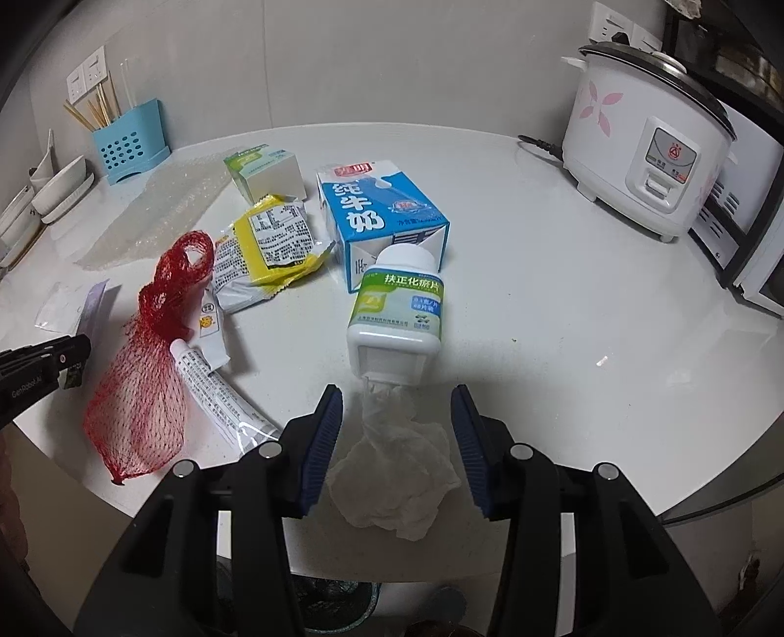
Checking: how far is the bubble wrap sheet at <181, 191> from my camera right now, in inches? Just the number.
10.8
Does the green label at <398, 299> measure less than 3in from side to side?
yes
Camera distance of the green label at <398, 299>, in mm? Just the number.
133
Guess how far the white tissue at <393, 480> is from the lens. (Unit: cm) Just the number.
11.5
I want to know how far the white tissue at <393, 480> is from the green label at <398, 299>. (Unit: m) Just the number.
0.079
